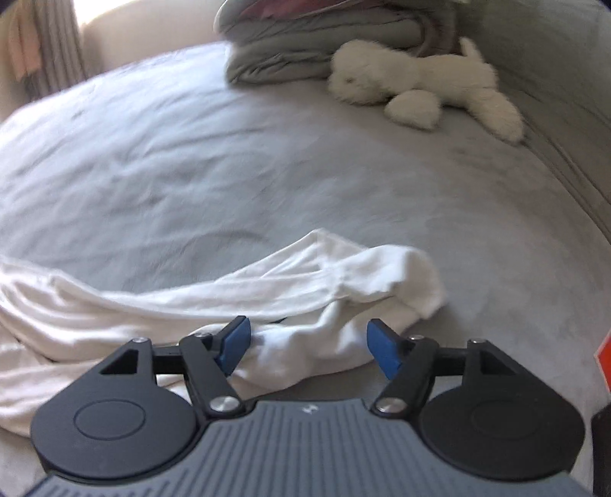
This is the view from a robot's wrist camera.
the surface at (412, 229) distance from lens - 23 centimeters
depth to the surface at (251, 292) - 17 centimeters
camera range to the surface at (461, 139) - 33 centimeters
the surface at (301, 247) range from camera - 21 centimeters
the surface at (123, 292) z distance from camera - 19 centimeters
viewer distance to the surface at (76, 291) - 16 centimeters
